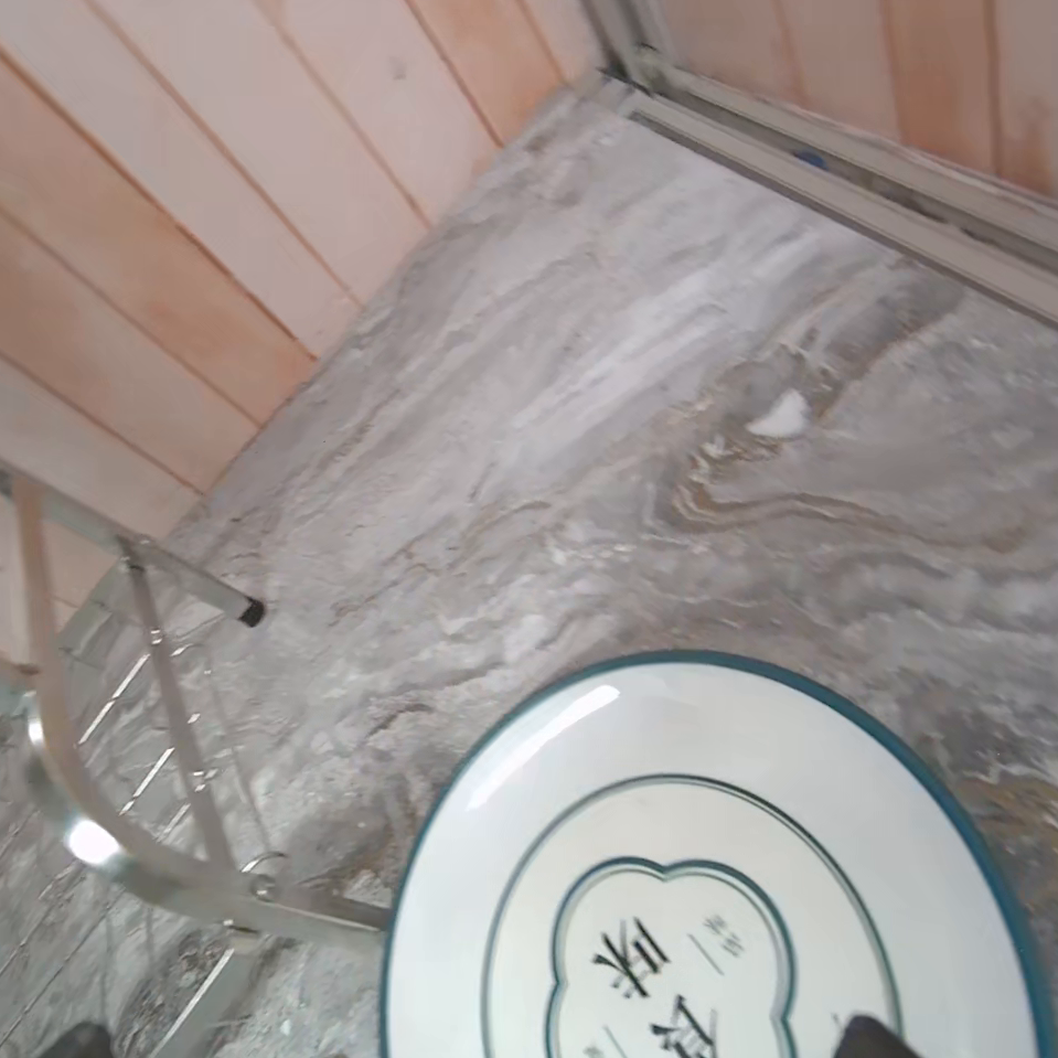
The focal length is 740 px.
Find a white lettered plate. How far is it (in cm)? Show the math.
Position in the image: (694, 875)
Edge pixels: (384, 982), (1037, 982)
Size in pixels = 1037 - 384 = 653 px
Actual size ≈ 19.6 cm
Distance = focal length × actual size / size in pixels = 740 × 19.6 / 653 = 22.2 cm
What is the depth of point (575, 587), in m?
0.319
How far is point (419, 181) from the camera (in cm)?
50.4
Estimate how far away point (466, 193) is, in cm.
49.6
